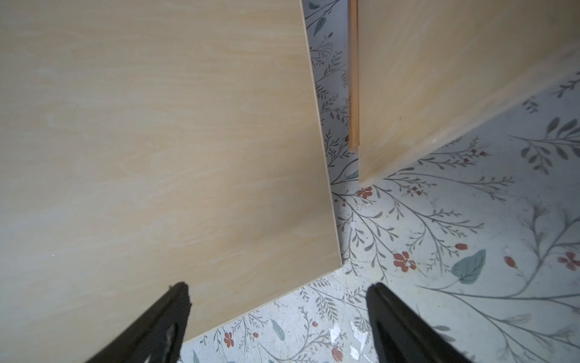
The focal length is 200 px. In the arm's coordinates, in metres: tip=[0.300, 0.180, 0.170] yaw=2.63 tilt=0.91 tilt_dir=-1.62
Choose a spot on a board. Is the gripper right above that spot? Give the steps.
Board: at (164, 175)
Where the gripper would land: (352, 269)
Gap right in the picture ~ -0.093 m
Gap up in the picture ~ 0.066 m
Picture right, in the arm's axes = (cos(yaw), sin(yaw)) = (cos(2.63), sin(2.63)) = (-0.872, 0.490)
Picture up, in the arm's axes = (-sin(yaw), cos(yaw)) = (-0.490, -0.872)
Move = gap right * picture right + gap up * picture up = -0.093 * (-0.872, 0.490) + 0.066 * (-0.490, -0.872) = (0.049, -0.103) m
Target = tip + move = (0.300, 0.180) + (0.049, -0.103) = (0.349, 0.077) m
Distance to move = sqrt(0.049**2 + (-0.103)**2) = 0.114 m
Lined up (within 0.02 m)? 0.114 >= 0.02, so no
